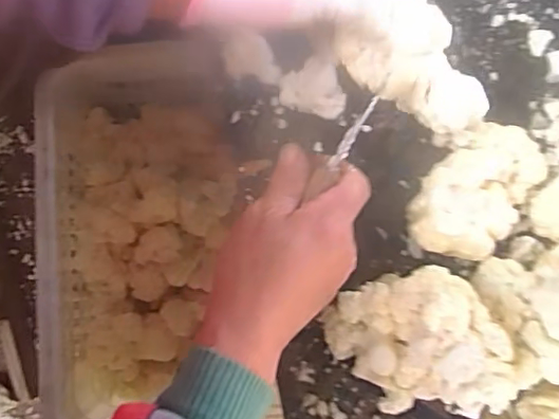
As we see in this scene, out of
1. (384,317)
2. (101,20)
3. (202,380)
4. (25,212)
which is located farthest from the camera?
(25,212)

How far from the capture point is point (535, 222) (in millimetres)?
439

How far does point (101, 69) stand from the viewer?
0.564 m

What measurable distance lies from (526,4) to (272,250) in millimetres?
317

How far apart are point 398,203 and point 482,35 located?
0.502 ft

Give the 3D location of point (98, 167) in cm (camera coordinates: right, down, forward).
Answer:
(-19.5, -4.5, 62.2)

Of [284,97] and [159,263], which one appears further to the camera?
[159,263]

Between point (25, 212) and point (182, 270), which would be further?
point (25, 212)

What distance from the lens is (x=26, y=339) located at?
0.773 meters

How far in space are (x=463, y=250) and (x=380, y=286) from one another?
6.0 centimetres

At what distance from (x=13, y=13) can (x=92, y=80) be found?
0.270 metres

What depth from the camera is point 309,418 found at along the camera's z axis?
1.459 feet

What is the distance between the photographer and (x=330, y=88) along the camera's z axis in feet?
1.409

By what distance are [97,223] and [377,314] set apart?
1.054 feet

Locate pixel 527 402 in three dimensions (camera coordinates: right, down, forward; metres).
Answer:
(0.162, 0.125, 0.427)

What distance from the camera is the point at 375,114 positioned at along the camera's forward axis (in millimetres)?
468

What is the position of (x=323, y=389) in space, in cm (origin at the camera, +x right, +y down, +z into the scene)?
(3.0, 12.7, 44.6)

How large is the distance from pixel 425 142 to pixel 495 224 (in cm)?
8.5

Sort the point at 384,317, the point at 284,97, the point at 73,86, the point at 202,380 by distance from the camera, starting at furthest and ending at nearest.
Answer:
the point at 73,86 > the point at 284,97 > the point at 384,317 > the point at 202,380

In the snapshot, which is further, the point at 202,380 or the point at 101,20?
the point at 101,20

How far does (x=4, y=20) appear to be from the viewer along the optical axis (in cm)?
32.4

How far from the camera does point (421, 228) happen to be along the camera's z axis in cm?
41.0

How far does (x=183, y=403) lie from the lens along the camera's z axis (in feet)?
0.976
